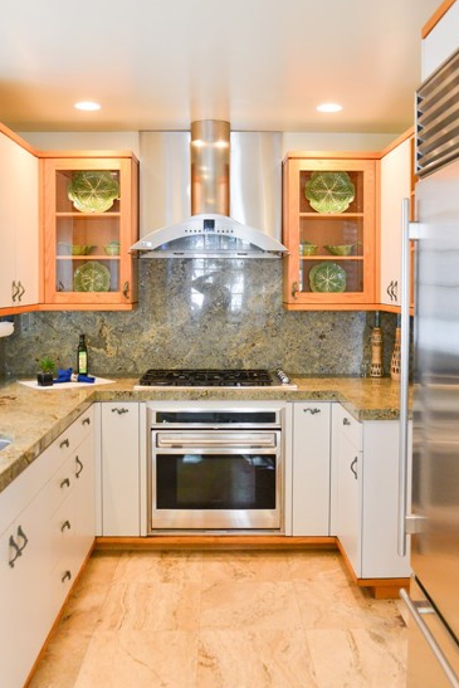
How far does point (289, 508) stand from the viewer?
137 inches

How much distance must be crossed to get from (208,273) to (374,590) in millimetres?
2089

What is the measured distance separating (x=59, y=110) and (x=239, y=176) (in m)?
1.12

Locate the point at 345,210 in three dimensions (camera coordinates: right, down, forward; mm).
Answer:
(693, -799, 3757)

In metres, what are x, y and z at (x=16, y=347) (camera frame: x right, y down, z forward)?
(-1.36, 0.02, 3.99)

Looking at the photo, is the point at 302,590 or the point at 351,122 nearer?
the point at 302,590

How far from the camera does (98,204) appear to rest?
147 inches

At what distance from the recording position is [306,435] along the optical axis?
3.45 m

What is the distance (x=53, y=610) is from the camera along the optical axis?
251 cm

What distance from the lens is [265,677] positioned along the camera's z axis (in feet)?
7.83

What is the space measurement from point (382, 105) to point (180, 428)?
6.69ft

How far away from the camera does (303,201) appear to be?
376 centimetres

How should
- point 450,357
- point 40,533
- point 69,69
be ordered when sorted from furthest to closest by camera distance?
point 69,69
point 40,533
point 450,357

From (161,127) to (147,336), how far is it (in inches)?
51.0

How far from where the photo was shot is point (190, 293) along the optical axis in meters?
4.03

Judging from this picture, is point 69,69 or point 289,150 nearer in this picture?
point 69,69

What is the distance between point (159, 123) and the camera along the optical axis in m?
3.71

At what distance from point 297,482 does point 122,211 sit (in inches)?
73.1

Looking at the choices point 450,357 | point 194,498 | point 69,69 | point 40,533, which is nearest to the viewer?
point 450,357

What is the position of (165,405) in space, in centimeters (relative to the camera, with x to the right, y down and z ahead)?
(-35, 34, 342)

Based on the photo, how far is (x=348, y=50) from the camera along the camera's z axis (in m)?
2.60

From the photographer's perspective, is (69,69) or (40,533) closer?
(40,533)

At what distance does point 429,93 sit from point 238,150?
2.20 m
